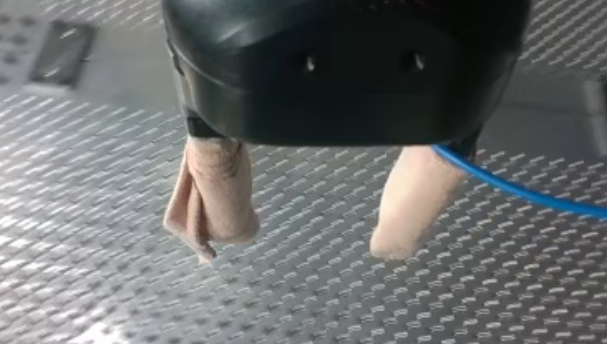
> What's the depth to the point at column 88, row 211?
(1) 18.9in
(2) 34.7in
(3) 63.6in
1
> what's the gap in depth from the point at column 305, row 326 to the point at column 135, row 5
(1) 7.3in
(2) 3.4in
1
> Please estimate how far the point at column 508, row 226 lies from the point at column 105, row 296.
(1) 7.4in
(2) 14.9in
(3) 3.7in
2
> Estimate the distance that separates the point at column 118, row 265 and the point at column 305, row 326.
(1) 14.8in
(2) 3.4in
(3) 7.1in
3
